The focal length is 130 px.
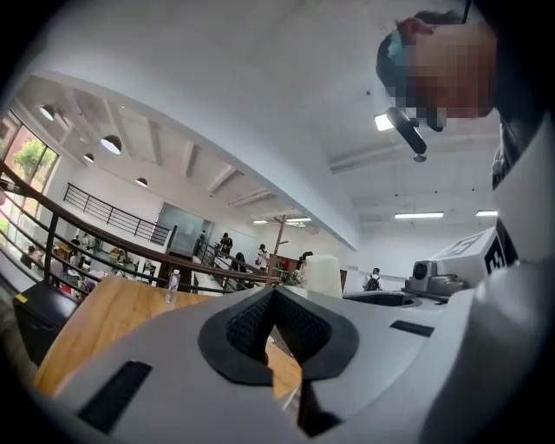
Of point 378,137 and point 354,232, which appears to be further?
point 354,232

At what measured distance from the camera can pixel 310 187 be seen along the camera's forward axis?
2.118m

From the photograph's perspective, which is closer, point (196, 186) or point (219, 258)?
point (219, 258)

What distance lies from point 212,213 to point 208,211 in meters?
0.218

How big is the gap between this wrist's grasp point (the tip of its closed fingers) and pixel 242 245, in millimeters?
6185

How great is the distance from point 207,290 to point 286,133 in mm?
2306

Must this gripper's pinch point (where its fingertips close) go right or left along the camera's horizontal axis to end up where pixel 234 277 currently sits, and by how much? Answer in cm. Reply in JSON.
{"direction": "left", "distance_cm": 43.1}

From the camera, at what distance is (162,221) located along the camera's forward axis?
5.055 m

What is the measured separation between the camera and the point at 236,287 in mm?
2781

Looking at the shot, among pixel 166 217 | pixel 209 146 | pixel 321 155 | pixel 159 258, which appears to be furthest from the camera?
pixel 166 217

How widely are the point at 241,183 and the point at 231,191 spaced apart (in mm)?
997

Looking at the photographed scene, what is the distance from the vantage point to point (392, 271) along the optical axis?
9.892 ft

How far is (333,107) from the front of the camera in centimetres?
154.7

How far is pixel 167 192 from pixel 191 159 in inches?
85.15

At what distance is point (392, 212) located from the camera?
10.604 feet

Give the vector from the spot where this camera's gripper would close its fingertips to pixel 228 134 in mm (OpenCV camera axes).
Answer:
(-499, -975, 1076)

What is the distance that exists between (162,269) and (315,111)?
5.710 metres

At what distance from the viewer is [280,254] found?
599.7cm

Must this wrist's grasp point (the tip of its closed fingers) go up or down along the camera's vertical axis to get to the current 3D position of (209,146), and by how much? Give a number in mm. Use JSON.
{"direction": "up", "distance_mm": 824}

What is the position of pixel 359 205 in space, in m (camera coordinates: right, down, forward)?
(2.530, -0.520, 3.536)

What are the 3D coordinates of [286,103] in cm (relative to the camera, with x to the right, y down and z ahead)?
(18.0, -190.1, 166.8)

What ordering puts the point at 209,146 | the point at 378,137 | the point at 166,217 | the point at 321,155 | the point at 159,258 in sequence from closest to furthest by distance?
1. the point at 159,258
2. the point at 209,146
3. the point at 378,137
4. the point at 321,155
5. the point at 166,217

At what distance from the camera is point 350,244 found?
3.307 meters

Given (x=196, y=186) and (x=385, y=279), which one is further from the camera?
(x=196, y=186)

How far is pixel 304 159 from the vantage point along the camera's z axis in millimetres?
2054

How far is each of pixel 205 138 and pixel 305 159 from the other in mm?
1598

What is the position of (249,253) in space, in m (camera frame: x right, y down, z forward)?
(-1.240, 1.498, 6.089)
